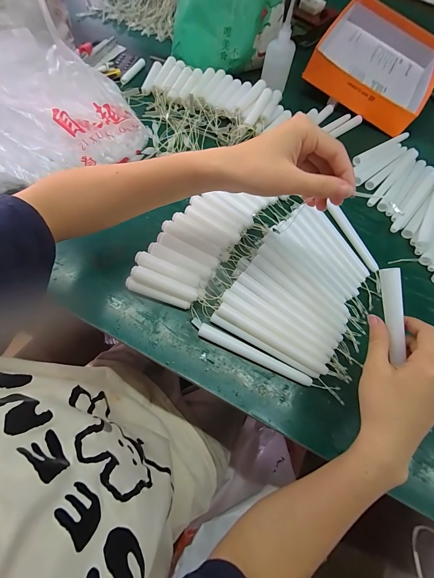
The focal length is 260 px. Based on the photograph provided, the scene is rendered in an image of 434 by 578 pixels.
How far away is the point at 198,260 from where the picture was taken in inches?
13.95

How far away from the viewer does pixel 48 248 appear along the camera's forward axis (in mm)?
281

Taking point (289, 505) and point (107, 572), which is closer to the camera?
point (107, 572)

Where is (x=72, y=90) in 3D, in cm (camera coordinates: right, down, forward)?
(-22.4, -30.7, 40.4)

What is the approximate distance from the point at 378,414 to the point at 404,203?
37.9 cm

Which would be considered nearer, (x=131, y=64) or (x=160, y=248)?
(x=160, y=248)

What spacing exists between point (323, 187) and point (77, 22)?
0.823 metres

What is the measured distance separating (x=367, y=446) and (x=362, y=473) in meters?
0.020

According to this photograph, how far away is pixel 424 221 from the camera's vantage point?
422 millimetres

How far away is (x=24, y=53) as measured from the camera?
1.357 ft

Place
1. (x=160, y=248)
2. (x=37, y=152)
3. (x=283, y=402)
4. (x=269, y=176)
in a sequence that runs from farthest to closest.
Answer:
(x=37, y=152) → (x=160, y=248) → (x=283, y=402) → (x=269, y=176)

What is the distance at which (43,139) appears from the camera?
0.406m

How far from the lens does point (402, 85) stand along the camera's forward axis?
1.877 feet

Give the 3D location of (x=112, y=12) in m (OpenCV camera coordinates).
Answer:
(-0.258, -0.686, 0.648)

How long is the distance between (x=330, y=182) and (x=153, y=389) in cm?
51.1

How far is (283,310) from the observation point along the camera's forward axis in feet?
1.110

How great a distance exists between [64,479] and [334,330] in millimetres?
312

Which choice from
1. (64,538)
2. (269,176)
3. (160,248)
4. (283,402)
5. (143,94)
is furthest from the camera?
(143,94)

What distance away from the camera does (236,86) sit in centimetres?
51.0

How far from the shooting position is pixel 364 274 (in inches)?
15.19

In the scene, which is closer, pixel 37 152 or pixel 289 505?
pixel 289 505

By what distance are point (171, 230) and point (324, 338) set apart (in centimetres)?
24.8

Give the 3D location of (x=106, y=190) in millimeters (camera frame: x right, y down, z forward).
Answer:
(-109, -97, 256)
